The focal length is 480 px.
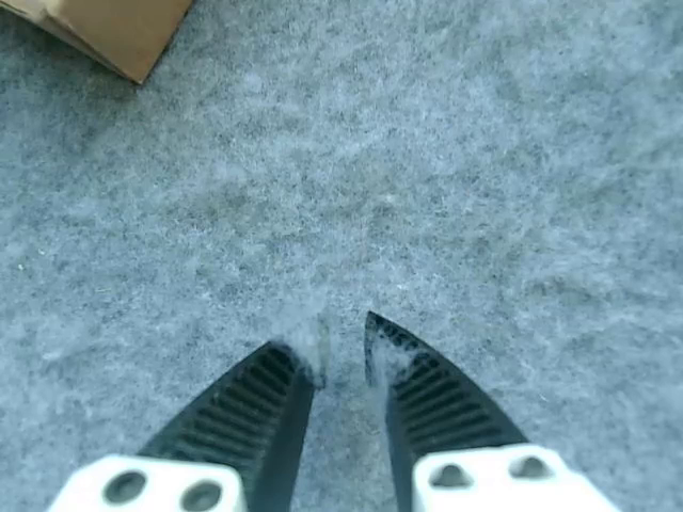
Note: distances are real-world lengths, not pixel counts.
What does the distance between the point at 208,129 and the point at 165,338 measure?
64 mm

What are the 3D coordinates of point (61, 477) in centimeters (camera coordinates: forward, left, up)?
(14.6, 8.5, -6.7)

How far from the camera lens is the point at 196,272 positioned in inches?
5.67

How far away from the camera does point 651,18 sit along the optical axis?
0.13 m

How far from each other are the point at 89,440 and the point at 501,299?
0.13 m

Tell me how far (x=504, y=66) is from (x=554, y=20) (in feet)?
0.06

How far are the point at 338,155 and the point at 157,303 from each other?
7.0 centimetres

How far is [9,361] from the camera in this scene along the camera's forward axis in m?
0.15

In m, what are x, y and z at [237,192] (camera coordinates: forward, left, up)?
(0.144, 0.031, 0.019)

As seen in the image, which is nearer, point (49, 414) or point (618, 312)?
point (618, 312)

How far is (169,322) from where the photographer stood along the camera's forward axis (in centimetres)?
14.4

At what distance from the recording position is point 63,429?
0.481 ft

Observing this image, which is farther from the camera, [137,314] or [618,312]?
[137,314]

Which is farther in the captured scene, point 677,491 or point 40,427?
point 40,427

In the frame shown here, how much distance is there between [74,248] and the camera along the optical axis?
0.15 metres

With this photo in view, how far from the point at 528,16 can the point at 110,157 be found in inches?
5.13

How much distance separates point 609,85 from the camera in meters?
0.13

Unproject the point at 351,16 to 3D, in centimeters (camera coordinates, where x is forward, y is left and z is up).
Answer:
(14.2, -0.3, 7.1)

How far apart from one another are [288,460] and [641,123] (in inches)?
4.81

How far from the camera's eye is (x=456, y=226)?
133 millimetres

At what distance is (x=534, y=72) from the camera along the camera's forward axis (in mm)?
133
